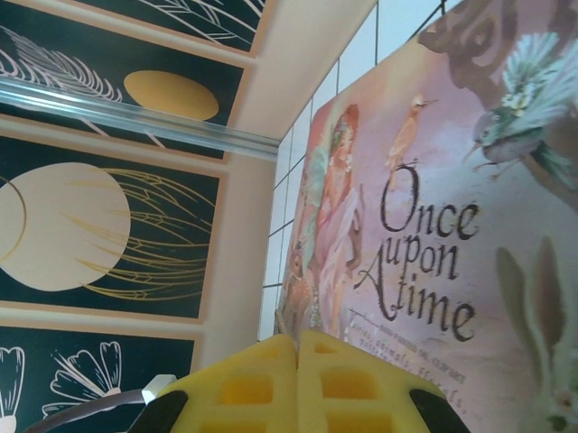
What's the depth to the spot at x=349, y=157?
19.0 cm
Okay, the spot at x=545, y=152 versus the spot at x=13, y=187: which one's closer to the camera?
the spot at x=545, y=152
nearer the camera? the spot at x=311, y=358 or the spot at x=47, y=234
the spot at x=311, y=358
